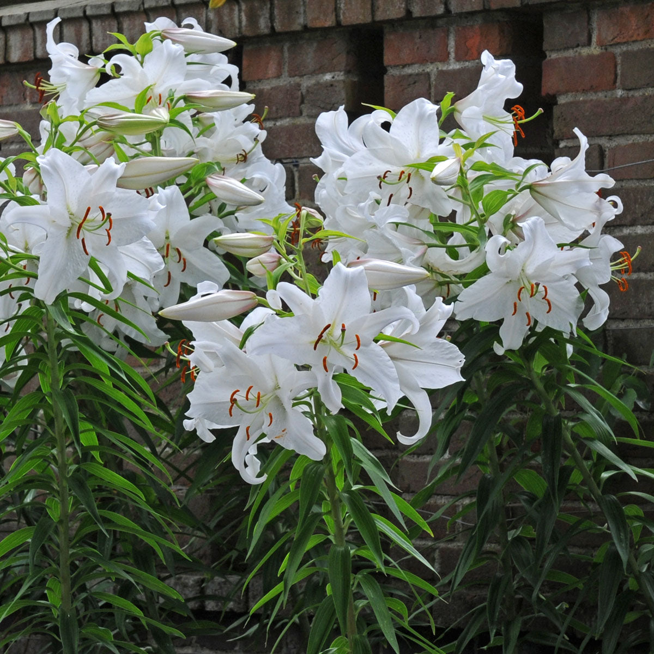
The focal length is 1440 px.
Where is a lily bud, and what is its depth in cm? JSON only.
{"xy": [212, 306], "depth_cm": 221.1}
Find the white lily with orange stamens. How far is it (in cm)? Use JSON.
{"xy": [334, 335], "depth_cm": 216.7}
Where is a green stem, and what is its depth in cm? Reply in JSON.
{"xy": [61, 476], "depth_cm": 260.4}
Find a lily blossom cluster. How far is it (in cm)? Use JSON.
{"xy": [470, 211], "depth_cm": 263.3}
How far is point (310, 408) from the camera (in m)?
2.334
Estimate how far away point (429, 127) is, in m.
2.576
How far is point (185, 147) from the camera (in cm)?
296.4
